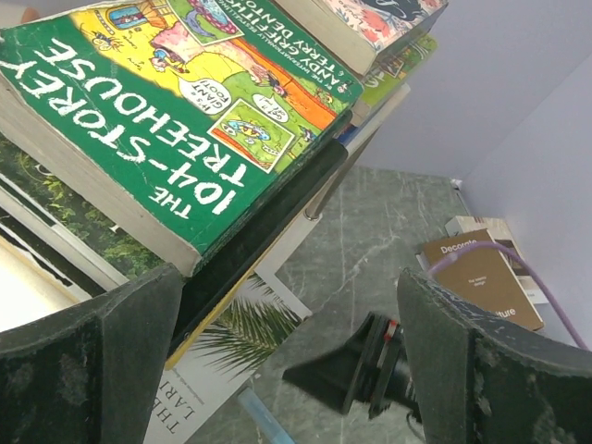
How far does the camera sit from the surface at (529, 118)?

~90.0 centimeters

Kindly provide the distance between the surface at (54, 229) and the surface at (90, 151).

~4.5 centimeters

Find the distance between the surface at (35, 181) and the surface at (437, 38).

~70.4 centimeters

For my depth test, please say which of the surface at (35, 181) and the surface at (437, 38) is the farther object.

The surface at (437, 38)

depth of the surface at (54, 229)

~18.5 centimeters

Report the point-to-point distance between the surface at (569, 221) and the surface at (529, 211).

~9.3 centimeters

